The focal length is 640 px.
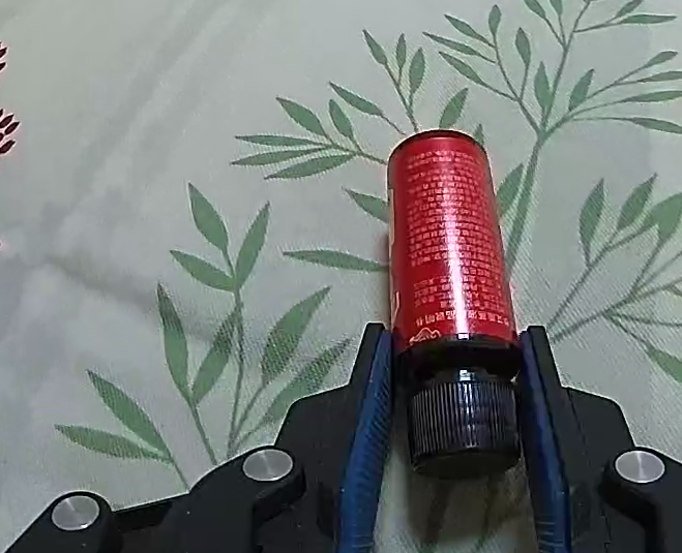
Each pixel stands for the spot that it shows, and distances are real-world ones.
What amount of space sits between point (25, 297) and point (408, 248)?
0.11 m

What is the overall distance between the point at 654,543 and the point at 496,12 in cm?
18.3

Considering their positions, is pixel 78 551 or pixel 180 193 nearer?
pixel 78 551

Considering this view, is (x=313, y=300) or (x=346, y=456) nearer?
(x=346, y=456)

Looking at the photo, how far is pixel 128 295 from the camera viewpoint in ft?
0.52

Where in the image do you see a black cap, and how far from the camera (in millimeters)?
(465,419), 101 millimeters

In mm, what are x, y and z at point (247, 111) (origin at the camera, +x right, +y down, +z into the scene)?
(-29, -49, 190)

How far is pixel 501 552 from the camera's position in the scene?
0.11 m

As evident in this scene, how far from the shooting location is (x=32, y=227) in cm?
17.8

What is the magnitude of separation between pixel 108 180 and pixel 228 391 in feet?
0.27

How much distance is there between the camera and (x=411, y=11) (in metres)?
0.21

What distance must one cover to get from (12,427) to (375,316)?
9.5 centimetres

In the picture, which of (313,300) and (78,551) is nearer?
(78,551)

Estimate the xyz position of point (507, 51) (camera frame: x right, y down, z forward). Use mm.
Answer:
(51, -70, 186)

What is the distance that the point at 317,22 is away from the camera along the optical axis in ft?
0.69

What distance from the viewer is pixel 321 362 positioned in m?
0.14

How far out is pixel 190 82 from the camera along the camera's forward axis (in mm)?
204

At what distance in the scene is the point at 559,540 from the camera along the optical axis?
6.7 centimetres
